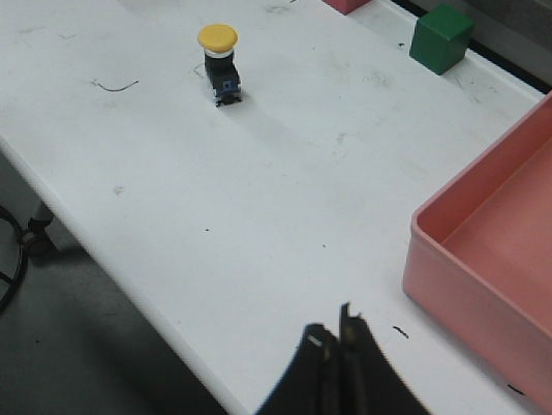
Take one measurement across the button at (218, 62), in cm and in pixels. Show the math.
Actual size ≈ 8.1 cm
Edges: (216, 24), (222, 104)
Size in the image = √((222 - 216)² + (104 - 24)²) = 80 px
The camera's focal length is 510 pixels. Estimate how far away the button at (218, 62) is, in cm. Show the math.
Distance from the camera = focal length × actual size / size in the image = 510 × 8.1 / 80 = 51.6 cm
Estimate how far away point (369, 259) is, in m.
0.461
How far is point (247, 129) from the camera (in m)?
0.535
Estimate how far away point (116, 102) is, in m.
0.541
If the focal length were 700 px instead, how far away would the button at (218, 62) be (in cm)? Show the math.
Distance from the camera = focal length × actual size / size in the image = 700 × 8.1 / 80 = 70.9 cm
